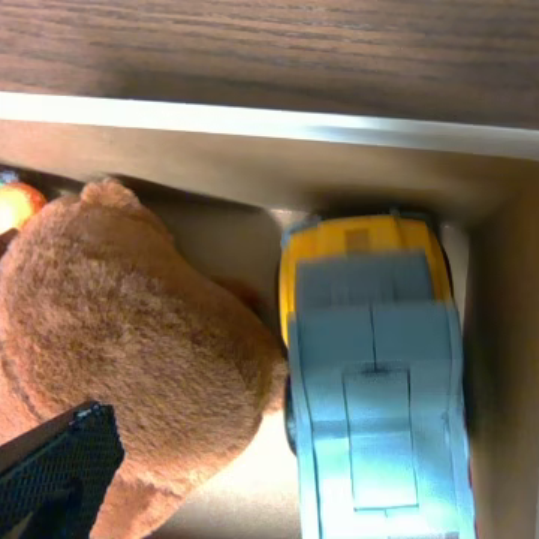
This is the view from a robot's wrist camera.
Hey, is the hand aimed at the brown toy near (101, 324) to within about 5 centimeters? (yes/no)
No
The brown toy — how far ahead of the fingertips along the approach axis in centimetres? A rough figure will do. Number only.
4
